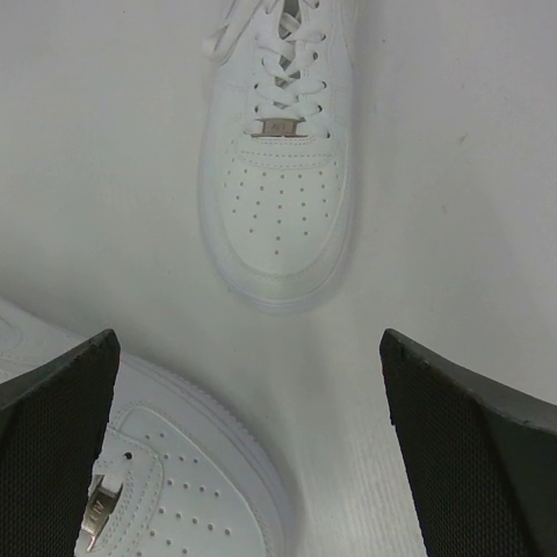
Input: does the gripper's pointing line pass within 4 cm of the shoe @ (274, 168)
Return a boolean.
Output: true
Input: Q: how far are the fingertips from the white sneaker @ (202, 493)?
Output: 9.2 cm
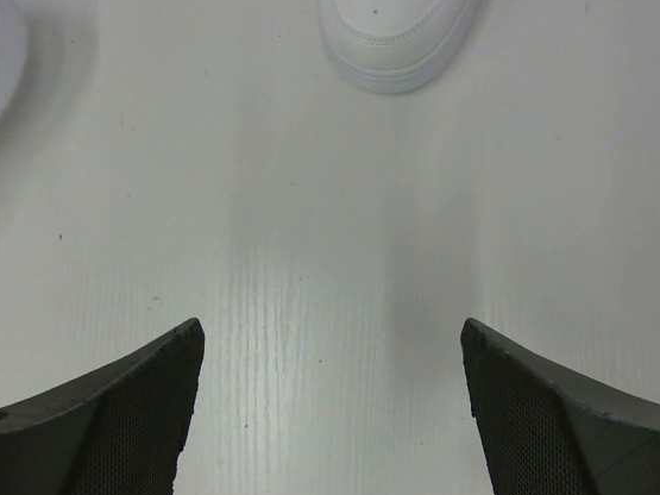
Input: Q: how far are the fingertips from the white sneaker @ (391, 31)?
Output: 16.3 cm
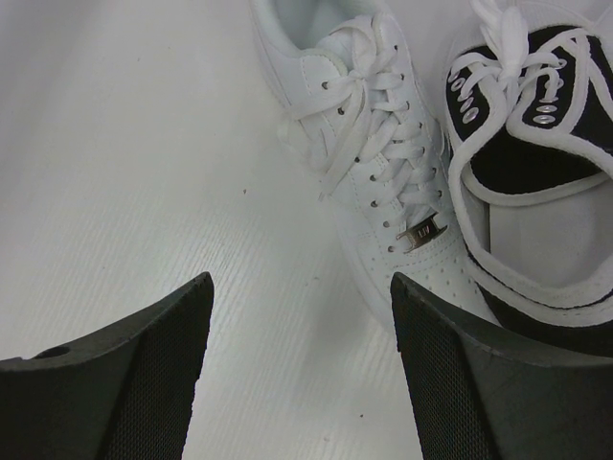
Input: Q: how far are the fingertips from the white sneaker @ (360, 125)?
Output: 8.1 cm
